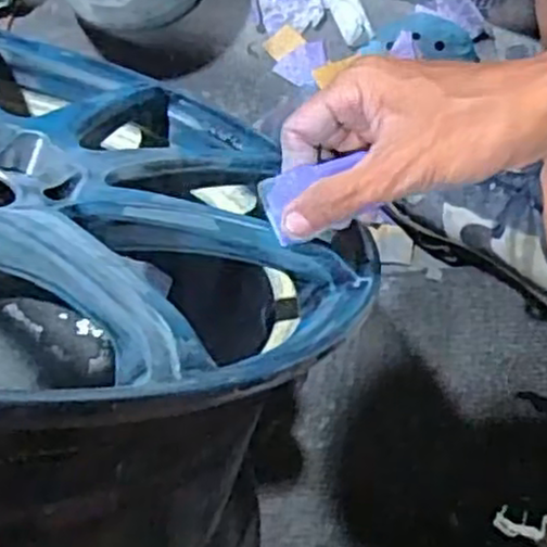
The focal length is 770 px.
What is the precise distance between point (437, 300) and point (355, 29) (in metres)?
0.27

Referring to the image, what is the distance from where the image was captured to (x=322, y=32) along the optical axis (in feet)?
2.35

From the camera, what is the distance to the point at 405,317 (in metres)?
0.64

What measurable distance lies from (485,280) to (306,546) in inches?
9.68

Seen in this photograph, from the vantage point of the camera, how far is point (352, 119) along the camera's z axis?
1.219ft

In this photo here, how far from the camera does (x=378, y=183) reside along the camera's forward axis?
344mm

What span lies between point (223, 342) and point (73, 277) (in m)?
0.19

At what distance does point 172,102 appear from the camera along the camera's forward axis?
574 mm

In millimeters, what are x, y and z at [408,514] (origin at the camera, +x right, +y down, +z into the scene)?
(104, 179, 627)

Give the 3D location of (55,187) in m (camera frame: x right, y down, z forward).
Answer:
(-0.123, -0.050, 0.436)

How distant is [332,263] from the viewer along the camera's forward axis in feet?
1.24

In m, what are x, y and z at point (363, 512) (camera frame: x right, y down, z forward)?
(0.069, 0.177, 0.626)

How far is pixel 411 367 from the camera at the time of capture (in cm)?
63.3

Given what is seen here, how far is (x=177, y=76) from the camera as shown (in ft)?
2.34

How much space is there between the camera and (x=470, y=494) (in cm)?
63.0
